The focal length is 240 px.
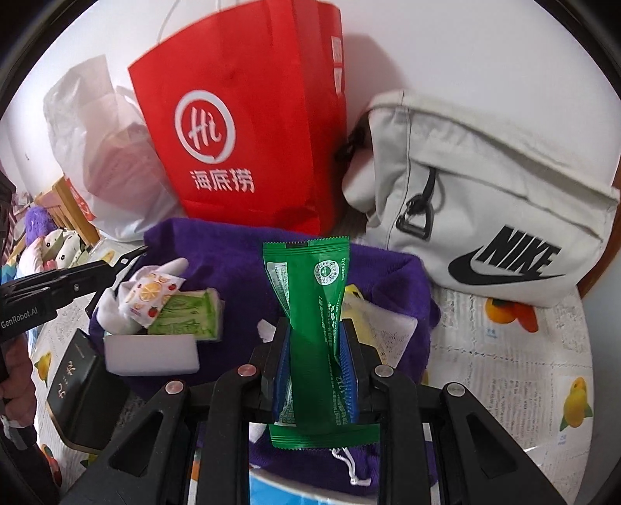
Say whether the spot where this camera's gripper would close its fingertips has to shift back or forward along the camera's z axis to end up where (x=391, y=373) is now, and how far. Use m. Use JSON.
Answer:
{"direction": "back", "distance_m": 0.054}

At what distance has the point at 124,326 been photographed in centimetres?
17.2

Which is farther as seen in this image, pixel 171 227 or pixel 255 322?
pixel 171 227

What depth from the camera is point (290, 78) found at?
14.2cm

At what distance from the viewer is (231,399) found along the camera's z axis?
0.062 metres

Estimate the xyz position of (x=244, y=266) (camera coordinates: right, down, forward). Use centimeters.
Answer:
(-8.2, 0.3, 26.7)

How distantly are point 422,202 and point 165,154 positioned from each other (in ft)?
0.980

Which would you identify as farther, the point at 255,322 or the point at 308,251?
the point at 255,322

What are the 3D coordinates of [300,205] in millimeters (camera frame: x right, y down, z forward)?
(-15, -58, 235)

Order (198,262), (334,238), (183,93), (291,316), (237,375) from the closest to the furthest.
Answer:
1. (237,375)
2. (291,316)
3. (334,238)
4. (183,93)
5. (198,262)

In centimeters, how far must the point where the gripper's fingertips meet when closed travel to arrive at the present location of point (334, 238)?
5.5

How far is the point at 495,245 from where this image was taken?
164mm

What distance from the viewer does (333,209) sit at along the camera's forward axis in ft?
0.890

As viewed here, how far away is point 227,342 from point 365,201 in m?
0.194

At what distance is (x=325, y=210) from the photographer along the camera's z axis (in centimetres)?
25.2

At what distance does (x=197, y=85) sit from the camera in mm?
157

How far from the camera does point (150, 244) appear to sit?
26.4 cm

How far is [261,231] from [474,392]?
27.1cm

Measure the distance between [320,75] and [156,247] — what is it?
283mm

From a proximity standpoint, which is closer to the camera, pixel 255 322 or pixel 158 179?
pixel 255 322

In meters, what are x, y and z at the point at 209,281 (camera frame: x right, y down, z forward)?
(-0.123, 0.020, 0.258)

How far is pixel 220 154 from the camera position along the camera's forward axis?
0.213 metres

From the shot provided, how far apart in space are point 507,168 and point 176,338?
0.977 ft

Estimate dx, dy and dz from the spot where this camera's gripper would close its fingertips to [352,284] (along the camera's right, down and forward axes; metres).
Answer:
(0.036, -0.016, 0.107)

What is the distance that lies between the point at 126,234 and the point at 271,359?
14.26 inches

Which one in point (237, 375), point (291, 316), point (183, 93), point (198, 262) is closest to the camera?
point (237, 375)

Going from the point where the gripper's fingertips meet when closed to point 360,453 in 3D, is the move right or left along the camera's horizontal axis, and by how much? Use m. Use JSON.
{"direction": "right", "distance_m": 0.027}
